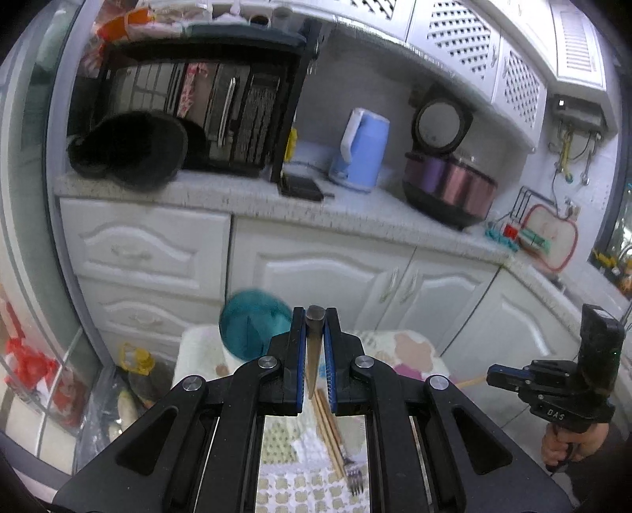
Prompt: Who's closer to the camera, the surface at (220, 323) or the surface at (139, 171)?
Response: surface at (220, 323)

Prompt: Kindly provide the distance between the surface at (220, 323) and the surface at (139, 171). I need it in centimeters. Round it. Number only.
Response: 34

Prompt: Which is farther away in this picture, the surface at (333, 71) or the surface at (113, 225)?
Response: surface at (333, 71)

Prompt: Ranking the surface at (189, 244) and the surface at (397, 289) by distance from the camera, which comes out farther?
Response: surface at (397, 289)

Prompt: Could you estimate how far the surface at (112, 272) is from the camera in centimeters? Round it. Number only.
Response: 44

